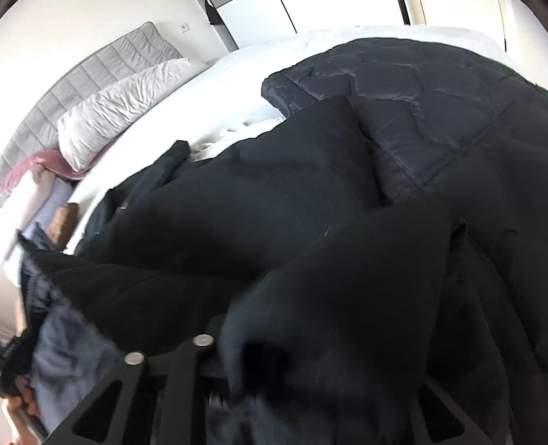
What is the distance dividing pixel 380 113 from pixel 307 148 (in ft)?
0.227

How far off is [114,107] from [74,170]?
1.202ft

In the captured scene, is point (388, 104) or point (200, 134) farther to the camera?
point (200, 134)

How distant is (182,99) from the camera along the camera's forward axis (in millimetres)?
737

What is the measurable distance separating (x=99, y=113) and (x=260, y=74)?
886 millimetres

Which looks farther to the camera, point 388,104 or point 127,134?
point 127,134

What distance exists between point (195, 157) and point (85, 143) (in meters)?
0.963

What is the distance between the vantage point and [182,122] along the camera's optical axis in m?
0.509

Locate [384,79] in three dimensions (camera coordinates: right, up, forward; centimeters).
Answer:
(10.7, 14.1, 17.7)

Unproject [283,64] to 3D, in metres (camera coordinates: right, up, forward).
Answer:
(0.027, 0.409, 0.501)

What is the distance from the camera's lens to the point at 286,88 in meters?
0.270

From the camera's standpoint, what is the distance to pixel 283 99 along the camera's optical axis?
0.889ft

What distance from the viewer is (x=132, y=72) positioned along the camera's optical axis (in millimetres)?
1231

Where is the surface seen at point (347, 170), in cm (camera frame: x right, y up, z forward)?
(4.4, 3.2, 13.4)

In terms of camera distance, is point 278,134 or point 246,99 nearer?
point 278,134

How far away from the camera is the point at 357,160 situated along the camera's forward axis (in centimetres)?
13.9

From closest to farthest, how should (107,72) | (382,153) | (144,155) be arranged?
(382,153) < (144,155) < (107,72)

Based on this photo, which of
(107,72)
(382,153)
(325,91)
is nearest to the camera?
(382,153)

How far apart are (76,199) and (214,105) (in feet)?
2.393

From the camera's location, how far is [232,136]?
1.053ft

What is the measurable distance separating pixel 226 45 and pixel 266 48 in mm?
1563

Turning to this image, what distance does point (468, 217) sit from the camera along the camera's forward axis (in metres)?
0.090

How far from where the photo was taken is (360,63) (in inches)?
8.56
